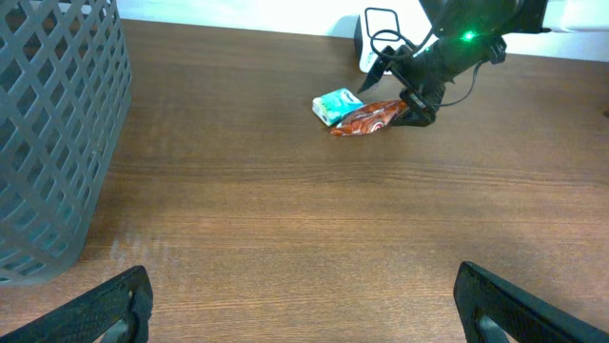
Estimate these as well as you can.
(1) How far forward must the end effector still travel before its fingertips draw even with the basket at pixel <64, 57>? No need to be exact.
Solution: 22 centimeters.
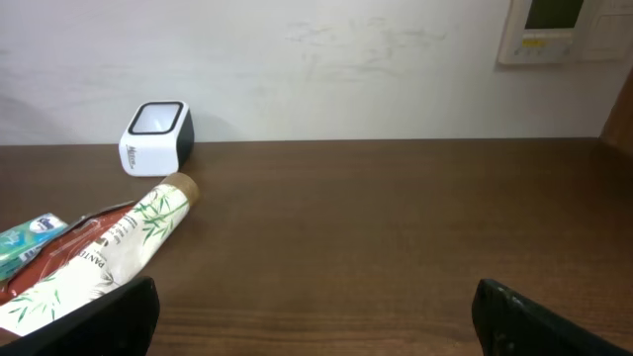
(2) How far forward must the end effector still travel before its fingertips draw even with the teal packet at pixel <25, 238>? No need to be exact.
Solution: 21 centimeters.
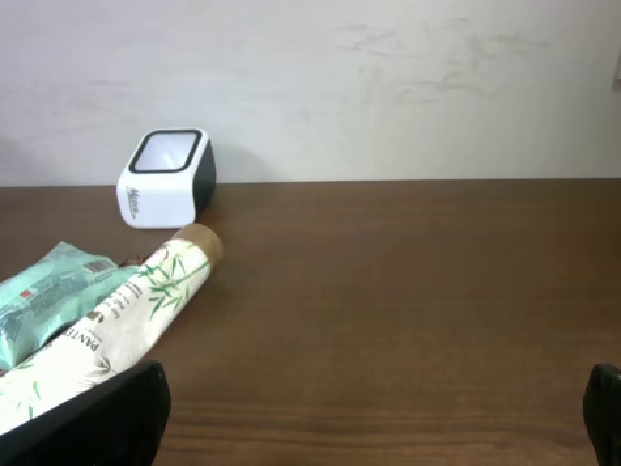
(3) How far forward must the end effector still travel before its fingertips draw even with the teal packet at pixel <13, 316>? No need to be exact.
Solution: 16 centimeters.
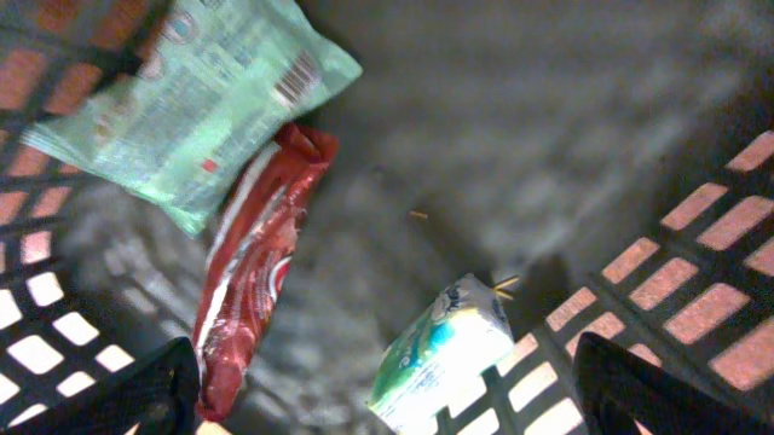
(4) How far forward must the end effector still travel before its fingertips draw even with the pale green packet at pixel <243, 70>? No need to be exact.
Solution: 11 centimeters.
